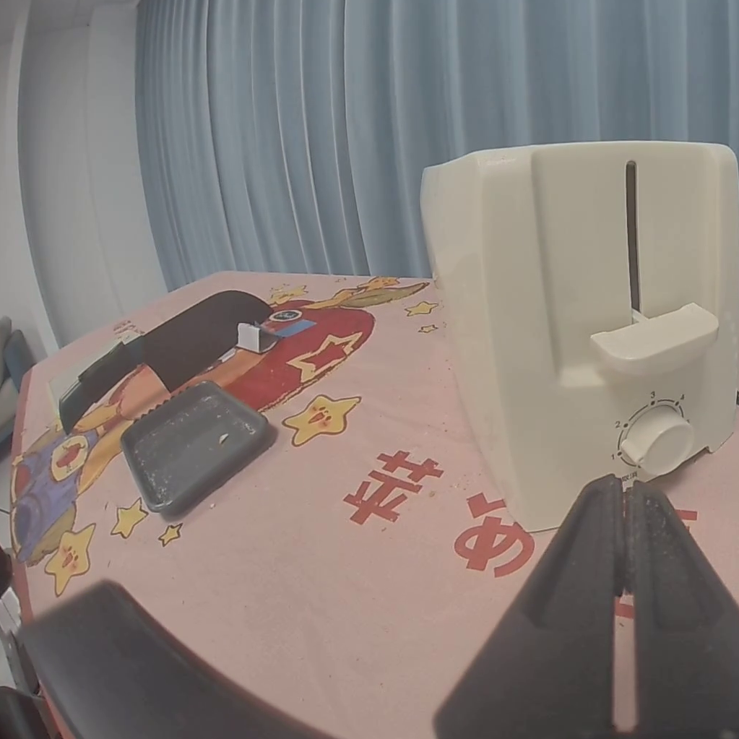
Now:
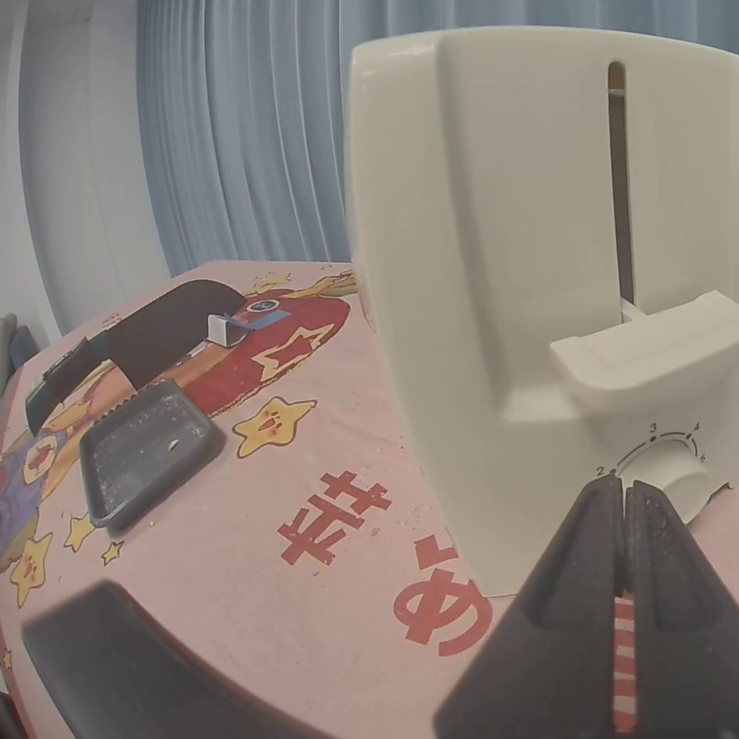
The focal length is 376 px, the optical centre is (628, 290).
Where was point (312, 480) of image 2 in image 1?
[369, 459]
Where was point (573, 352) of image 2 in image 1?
[604, 339]
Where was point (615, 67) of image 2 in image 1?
[630, 164]
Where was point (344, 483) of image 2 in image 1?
[400, 460]
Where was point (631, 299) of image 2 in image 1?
[637, 308]
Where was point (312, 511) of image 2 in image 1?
[373, 483]
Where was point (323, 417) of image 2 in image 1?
[371, 410]
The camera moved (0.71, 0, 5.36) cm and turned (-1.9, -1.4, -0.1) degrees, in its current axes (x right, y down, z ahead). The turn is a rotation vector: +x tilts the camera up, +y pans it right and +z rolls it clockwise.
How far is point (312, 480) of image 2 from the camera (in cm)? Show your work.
In image 1: (369, 459)
Lens distortion: too large to triangulate
Estimated depth ~ 14.2 cm
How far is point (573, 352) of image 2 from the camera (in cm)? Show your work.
In image 1: (604, 339)
Lens distortion: small
Without the rotation = (604, 339) rotated by (1.9, 1.4, 0.1) degrees = (613, 326)
Shift in x = 613 - 573 = 40 px
Pixels from centre = 613 - 628 = -15 px
Depth = (focal length * move right - pixels from centre * move ahead) / shift = (376 * 0.71 - (-15) * 5.36) / 40 = (266.96 - (-80.4)) / 40 = 347.36 / 40 = 8.7 cm
